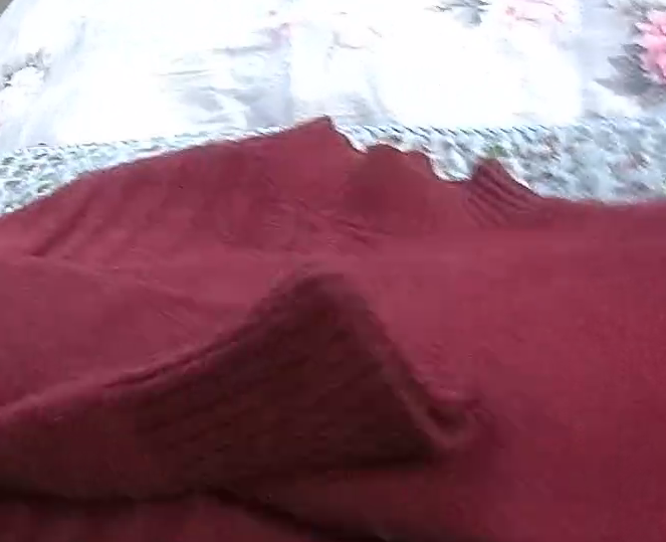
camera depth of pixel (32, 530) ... 16.9 centimetres.
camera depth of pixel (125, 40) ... 86.0 centimetres.
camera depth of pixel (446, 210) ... 31.2 centimetres.
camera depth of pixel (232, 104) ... 67.4 centimetres.
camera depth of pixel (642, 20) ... 52.5 centimetres.
